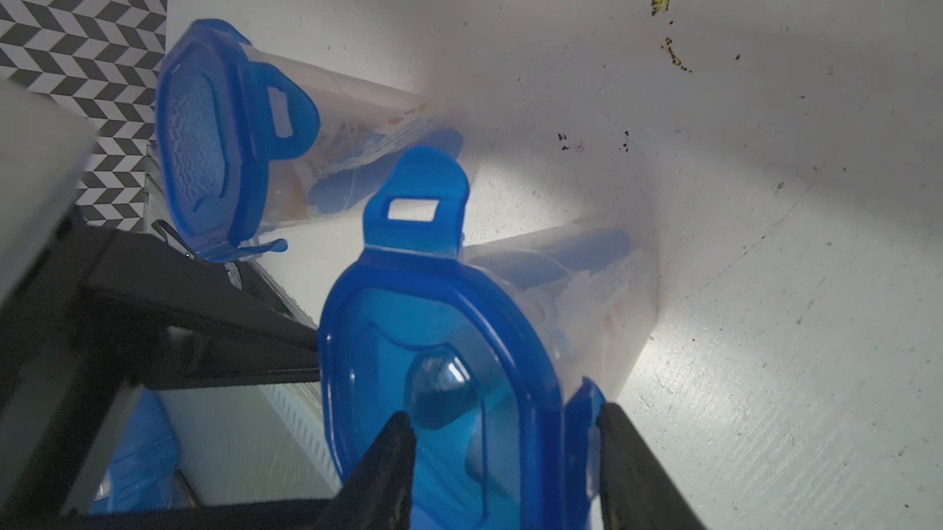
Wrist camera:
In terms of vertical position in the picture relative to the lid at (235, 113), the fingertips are further down.
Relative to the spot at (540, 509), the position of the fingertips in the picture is higher.
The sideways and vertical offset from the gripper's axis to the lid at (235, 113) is 9.1cm to the left and 5.5cm up.
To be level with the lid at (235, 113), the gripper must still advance 7.6cm.
